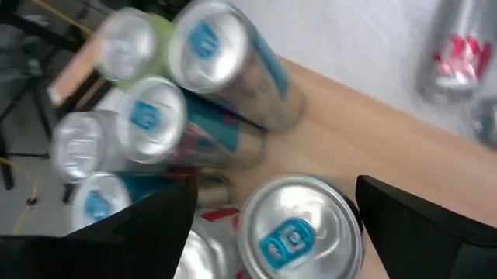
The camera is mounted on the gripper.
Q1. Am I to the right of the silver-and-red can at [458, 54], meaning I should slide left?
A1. No.

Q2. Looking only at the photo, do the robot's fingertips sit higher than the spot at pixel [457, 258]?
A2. Yes.

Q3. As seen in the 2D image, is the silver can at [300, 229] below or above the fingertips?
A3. Below.

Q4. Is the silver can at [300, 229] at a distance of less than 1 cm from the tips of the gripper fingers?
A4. No.

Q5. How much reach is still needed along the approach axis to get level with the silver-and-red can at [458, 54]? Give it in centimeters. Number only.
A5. 19.0

